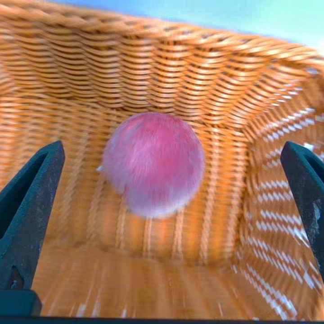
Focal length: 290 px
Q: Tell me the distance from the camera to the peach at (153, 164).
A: Relative to the camera, the peach at (153, 164) sits at a depth of 18.9 cm.
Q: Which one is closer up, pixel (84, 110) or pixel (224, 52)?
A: Between pixel (84, 110) and pixel (224, 52), the one that comes first in depth is pixel (224, 52).
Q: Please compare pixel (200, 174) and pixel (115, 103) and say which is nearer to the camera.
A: For pixel (200, 174) versus pixel (115, 103), closer to the camera is pixel (200, 174).
